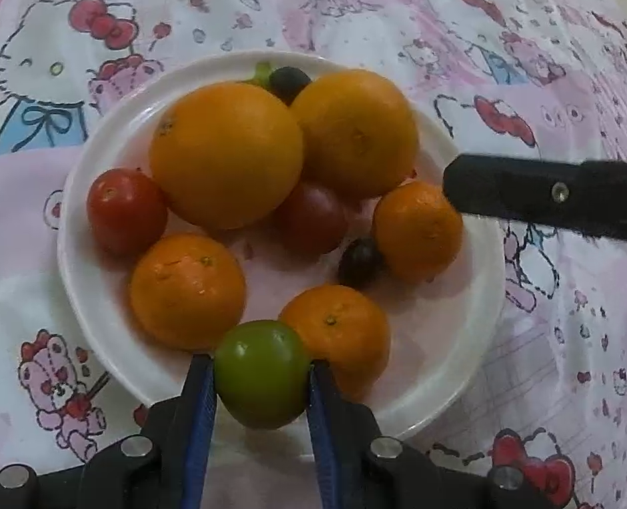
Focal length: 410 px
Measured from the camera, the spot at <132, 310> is 14.1 centimetres away.
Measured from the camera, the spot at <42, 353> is 13.1 centimetres away.
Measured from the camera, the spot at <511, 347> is 19.2 centimetres away.
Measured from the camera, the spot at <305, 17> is 24.2 centimetres away.
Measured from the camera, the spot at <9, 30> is 17.3 centimetres away.
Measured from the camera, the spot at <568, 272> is 23.1 centimetres away.
